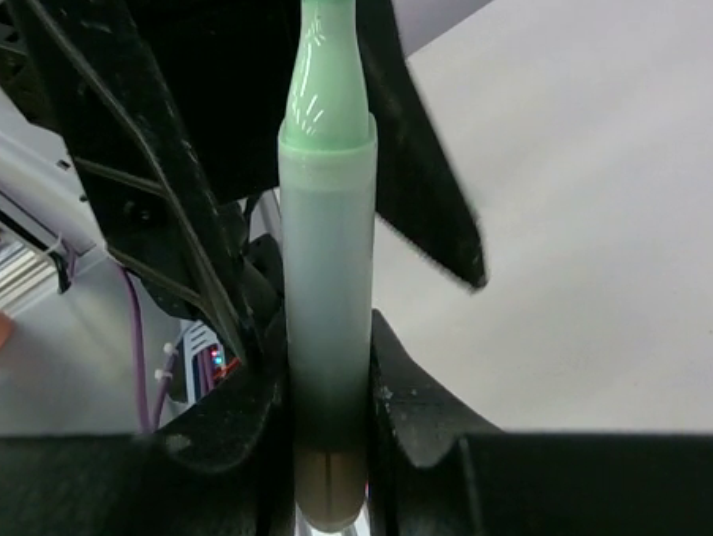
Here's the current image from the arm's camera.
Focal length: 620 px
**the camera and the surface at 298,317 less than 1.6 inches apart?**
No.

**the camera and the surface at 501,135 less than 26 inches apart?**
Yes.

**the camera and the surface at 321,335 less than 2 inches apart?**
No.

